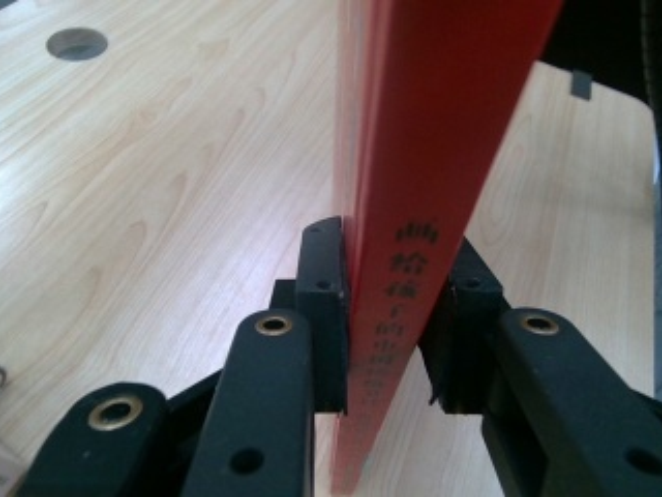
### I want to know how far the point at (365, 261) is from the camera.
67 millimeters

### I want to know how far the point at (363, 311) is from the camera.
77 millimeters

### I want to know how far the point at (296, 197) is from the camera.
334 millimeters

